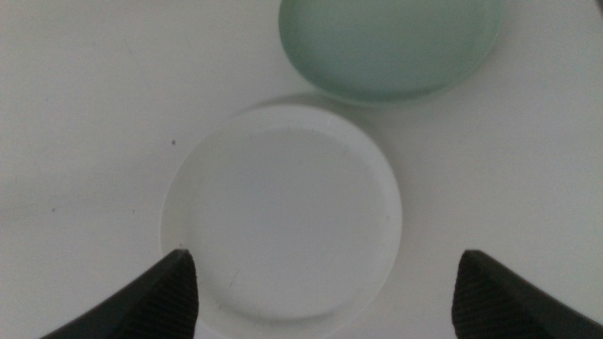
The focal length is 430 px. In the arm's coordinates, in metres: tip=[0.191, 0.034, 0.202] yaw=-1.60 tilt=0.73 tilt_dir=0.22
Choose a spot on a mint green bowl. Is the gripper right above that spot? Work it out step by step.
Mint green bowl: at (388, 45)
Spot straight below the gripper: (372, 308)
Gap right in the image: about 0.026 m
Gap up in the image: about 0.211 m
Image right, in the arm's axes = (cos(yaw), sin(yaw)) = (cos(-1.60), sin(-1.60)) = (-0.029, -1.000)
Image up, in the arm's axes = (-sin(yaw), cos(yaw)) = (1.000, -0.029)
Move = gap right * image right + gap up * image up = 0.026 * (-0.029, -1.000) + 0.211 * (1.000, -0.029) = (0.210, -0.032) m
Goal = tip + move = (0.191, 0.034) + (0.210, -0.032) = (0.401, 0.002) m
Length of the move = sqrt(0.210^2 + (-0.032)^2) = 0.212 m
Lined up (within 0.02 m)? 0.212 >= 0.02, so no
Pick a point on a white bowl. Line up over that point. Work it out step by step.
White bowl: at (284, 217)
Spot straight below the gripper: (372, 308)
Gap right in the image: about -0.065 m
Gap up in the image: about 0.068 m
Image right, in the arm's axes = (cos(yaw), sin(yaw)) = (cos(-1.60), sin(-1.60)) = (-0.029, -1.000)
Image up, in the arm's axes = (-sin(yaw), cos(yaw)) = (1.000, -0.029)
Move = gap right * image right + gap up * image up = -0.065 * (-0.029, -1.000) + 0.068 * (1.000, -0.029) = (0.070, 0.063) m
Goal = tip + move = (0.191, 0.034) + (0.070, 0.063) = (0.261, 0.097) m
Length of the move = sqrt(0.070^2 + 0.063^2) = 0.094 m
Lined up before moving (within 0.02 m)? 0.094 >= 0.02, so no
